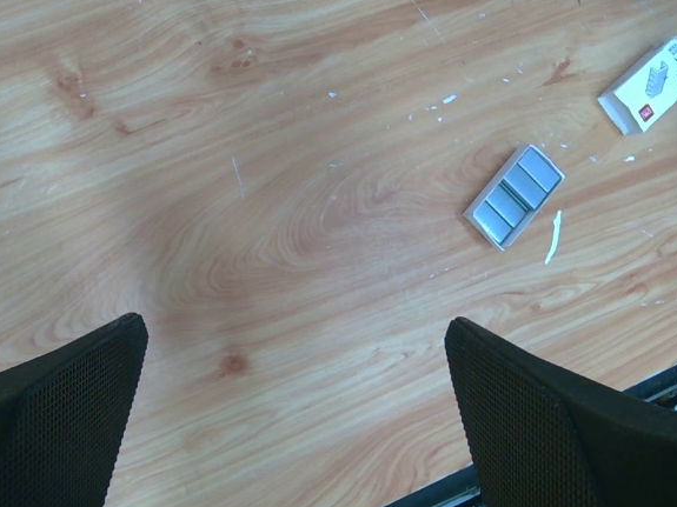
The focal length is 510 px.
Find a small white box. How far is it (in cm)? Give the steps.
Location: (659, 78)
Edges: (632, 66), (670, 106)
Span in the image = √((670 - 632)² + (106 - 66)²) = 55 px
Real span ≈ 3.3 cm
Depth = focal length × real span / span in the image = 510 × 3.3 / 55 = 30.6 cm
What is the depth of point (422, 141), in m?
0.297
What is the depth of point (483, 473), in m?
0.118
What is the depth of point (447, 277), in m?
0.303
